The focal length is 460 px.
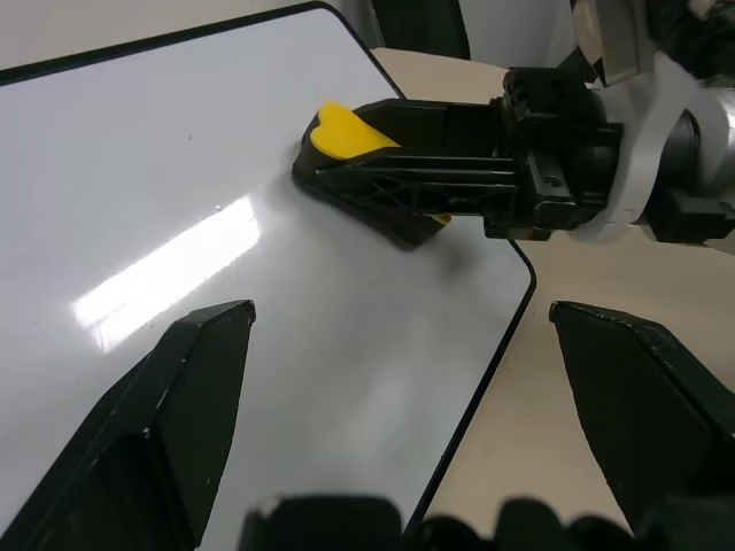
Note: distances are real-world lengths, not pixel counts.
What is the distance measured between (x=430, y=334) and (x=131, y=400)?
184 millimetres

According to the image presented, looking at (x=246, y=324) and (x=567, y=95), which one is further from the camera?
(x=567, y=95)

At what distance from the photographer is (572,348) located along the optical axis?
9.6 centimetres

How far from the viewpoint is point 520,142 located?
0.17 metres

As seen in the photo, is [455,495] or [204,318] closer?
[204,318]

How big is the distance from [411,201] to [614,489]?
123 mm

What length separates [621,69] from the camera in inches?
6.07

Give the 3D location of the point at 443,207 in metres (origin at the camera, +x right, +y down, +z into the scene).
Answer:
(0.030, -0.027, 0.179)

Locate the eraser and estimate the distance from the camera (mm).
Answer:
[343,132], 186 mm

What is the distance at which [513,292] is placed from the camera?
0.907 ft

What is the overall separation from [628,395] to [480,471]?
145 mm

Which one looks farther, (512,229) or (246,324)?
(512,229)

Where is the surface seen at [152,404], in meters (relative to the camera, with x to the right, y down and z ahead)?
(-0.029, 0.017, 0.061)

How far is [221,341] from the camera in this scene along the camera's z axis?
8.2cm

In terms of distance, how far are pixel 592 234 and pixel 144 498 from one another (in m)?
0.17

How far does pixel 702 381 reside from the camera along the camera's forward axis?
0.213 feet

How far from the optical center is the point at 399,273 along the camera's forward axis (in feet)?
0.75

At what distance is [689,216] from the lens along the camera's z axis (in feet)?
0.54
